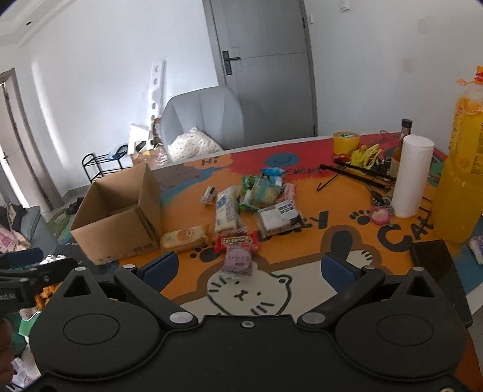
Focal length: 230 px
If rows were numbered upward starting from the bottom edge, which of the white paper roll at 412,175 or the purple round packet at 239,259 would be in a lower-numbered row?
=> The purple round packet.
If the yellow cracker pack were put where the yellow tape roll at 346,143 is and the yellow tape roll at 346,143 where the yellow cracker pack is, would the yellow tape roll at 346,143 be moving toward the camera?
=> Yes.
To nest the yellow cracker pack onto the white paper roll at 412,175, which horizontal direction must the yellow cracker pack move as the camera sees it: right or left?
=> Right.
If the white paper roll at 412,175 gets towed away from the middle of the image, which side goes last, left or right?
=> Left.
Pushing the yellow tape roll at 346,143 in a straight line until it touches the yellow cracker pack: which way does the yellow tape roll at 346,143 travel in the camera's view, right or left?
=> Left.
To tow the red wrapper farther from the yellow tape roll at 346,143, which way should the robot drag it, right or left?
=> Left.
